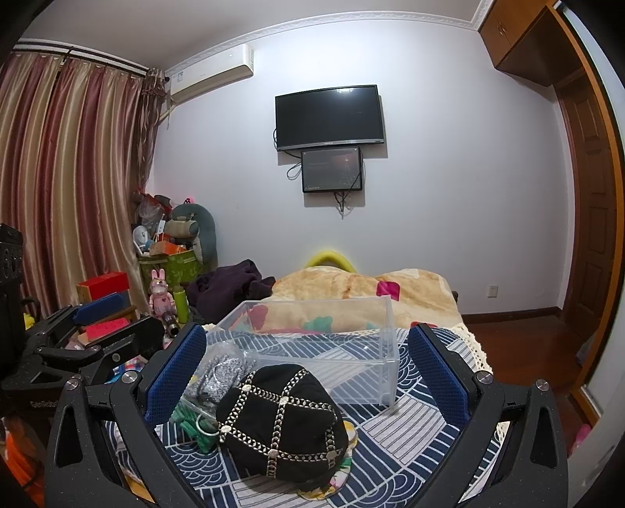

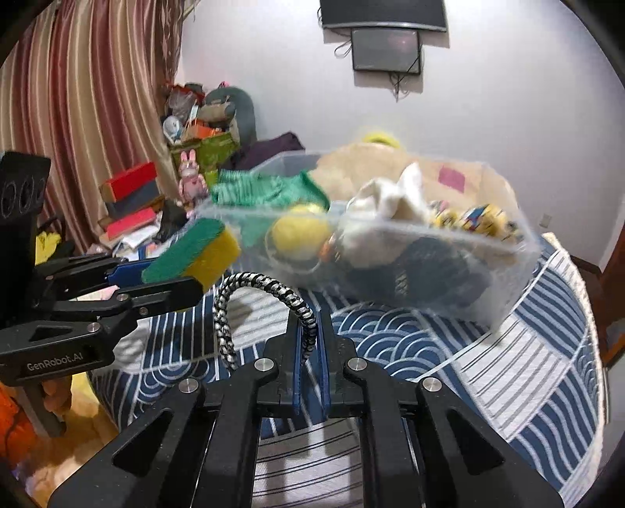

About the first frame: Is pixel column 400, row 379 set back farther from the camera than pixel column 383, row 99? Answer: No.
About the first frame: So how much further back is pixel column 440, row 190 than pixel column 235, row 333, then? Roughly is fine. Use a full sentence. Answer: The extra depth of pixel column 440, row 190 over pixel column 235, row 333 is 1.0m.
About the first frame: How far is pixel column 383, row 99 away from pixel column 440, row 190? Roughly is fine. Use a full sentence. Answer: Measured point to point, pixel column 383, row 99 and pixel column 440, row 190 are 0.7m apart.
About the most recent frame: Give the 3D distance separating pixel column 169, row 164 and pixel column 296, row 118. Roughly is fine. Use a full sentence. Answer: As the crow flies, pixel column 169, row 164 to pixel column 296, row 118 is 1.0m.
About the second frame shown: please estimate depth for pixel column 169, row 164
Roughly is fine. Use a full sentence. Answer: Pixel column 169, row 164 has a depth from the camera of 1.5m.
